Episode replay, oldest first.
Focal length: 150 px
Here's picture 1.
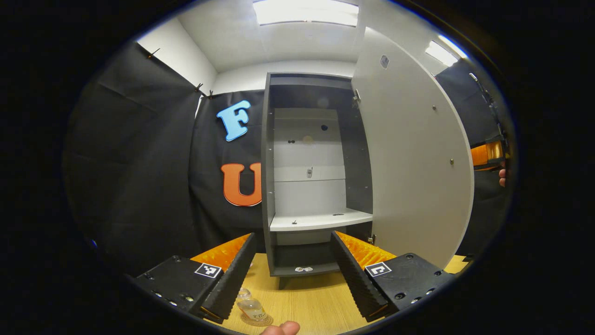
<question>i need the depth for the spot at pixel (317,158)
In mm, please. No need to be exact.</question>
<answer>688mm</answer>
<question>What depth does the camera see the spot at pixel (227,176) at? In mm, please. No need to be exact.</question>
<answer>819mm</answer>
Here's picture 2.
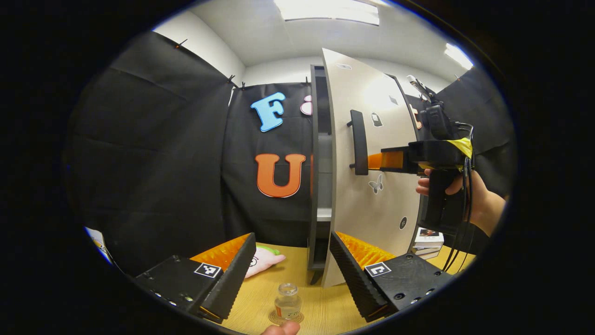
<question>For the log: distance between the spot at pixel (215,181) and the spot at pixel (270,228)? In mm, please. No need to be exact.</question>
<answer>461mm</answer>
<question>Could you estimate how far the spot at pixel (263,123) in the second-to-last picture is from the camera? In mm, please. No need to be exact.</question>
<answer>430mm</answer>
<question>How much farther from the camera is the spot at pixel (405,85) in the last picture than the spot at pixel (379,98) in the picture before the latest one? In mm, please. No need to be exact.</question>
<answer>821mm</answer>
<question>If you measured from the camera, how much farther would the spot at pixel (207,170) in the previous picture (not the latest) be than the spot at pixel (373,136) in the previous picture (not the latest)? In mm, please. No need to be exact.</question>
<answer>396mm</answer>
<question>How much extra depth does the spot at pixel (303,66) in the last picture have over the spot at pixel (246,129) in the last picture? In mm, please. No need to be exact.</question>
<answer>554mm</answer>
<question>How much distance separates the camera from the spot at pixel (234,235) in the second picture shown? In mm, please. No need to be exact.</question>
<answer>850mm</answer>
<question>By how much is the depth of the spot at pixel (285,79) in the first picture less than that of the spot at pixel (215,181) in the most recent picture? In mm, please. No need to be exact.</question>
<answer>333mm</answer>
